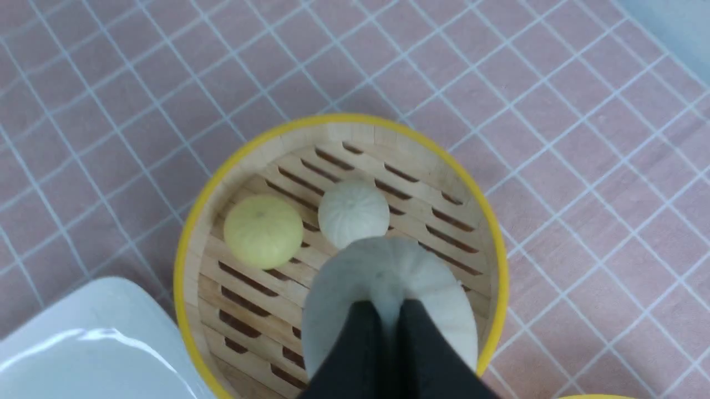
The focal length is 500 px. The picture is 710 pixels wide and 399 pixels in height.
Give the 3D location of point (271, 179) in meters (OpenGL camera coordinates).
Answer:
(-0.074, 0.023, -0.393)

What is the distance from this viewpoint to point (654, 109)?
430 mm

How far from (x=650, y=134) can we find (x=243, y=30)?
1.214 ft

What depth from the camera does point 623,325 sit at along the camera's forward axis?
0.379 m

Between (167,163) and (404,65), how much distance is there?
22.4cm

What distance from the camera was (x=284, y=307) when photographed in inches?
14.28

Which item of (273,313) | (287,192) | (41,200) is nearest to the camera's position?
(273,313)

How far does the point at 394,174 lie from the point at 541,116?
5.64 inches

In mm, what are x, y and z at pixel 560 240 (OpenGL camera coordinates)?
(155, -25, -401)

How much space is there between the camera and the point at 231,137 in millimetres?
437

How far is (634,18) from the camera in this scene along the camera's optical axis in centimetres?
45.6

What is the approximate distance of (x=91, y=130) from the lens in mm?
445

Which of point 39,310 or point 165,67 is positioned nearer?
point 39,310

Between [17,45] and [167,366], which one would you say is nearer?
[167,366]

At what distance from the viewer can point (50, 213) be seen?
0.423m

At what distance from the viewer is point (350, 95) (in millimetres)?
445

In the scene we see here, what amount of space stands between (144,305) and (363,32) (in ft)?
0.984

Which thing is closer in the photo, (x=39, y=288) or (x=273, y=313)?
(x=273, y=313)

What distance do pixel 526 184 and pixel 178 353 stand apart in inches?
11.94

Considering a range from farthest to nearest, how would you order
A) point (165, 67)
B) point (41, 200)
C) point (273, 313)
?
point (165, 67) → point (41, 200) → point (273, 313)

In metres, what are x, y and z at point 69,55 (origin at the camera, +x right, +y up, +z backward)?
(-0.276, 0.143, -0.470)

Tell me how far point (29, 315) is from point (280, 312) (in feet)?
0.677

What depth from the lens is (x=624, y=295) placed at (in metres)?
0.386
